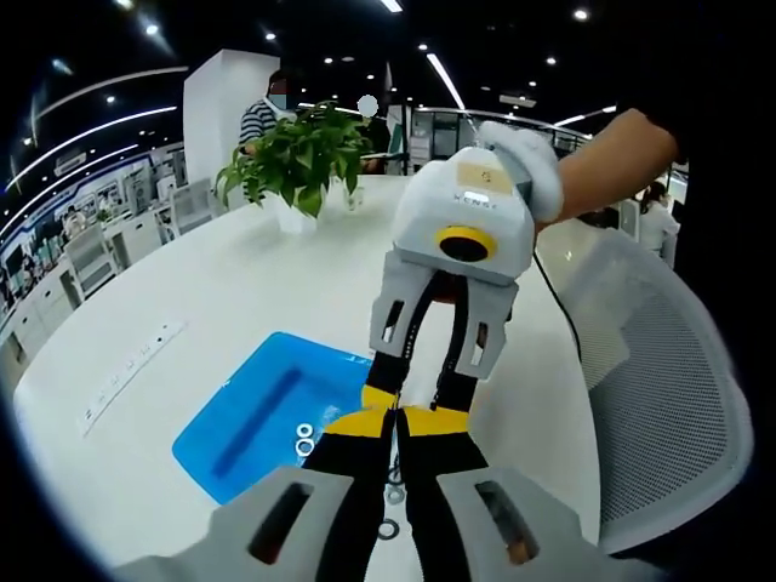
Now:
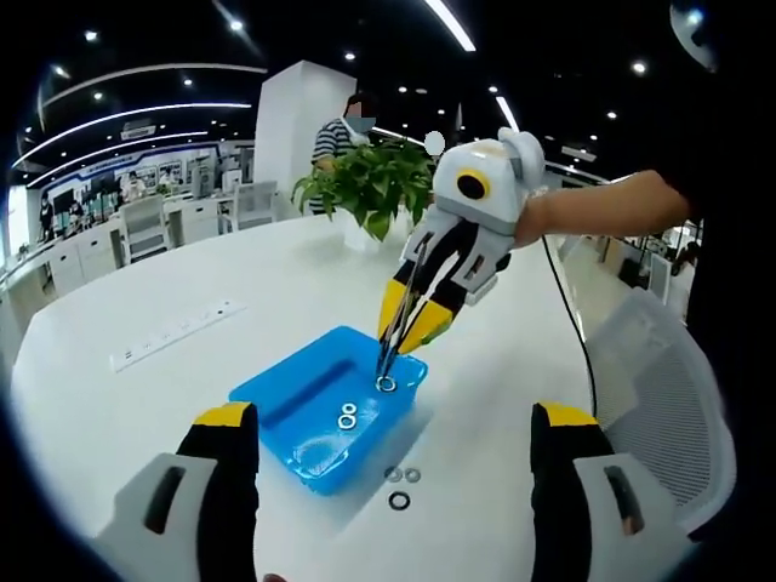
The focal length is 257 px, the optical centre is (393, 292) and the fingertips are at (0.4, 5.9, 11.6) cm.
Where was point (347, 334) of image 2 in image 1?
[283, 340]
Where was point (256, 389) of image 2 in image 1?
[197, 434]
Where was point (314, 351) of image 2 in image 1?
[251, 369]
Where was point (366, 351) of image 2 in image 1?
[310, 354]
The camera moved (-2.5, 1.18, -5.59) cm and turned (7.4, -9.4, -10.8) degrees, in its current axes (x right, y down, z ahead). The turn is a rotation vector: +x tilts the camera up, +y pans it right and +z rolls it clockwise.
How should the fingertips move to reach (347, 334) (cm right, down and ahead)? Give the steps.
Match in image 1: (283, 340)
Lens distortion: too large to triangulate
Depth ≈ 30.3 cm
Right of the camera ≈ -5.6 cm
Down from the camera ≈ 5.1 cm
From the fingertips = (right, down, depth) − fingertips = (-5.6, 5.1, 30.3) − (0.4, 5.9, 11.6) = (-6.0, -0.8, 18.7) cm
Between the fingers? no
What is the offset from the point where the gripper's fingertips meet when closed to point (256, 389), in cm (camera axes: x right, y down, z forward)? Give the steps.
Match in image 1: (197, 434)
Lens distortion: too large to triangulate
Depth ≈ 20.9 cm
Right of the camera ≈ -13.2 cm
Down from the camera ≈ 9.4 cm
From the fingertips = (right, down, depth) − fingertips = (-13.2, 9.4, 20.9) − (0.4, 5.9, 11.6) = (-13.6, 3.5, 9.3) cm
Between the fingers? no
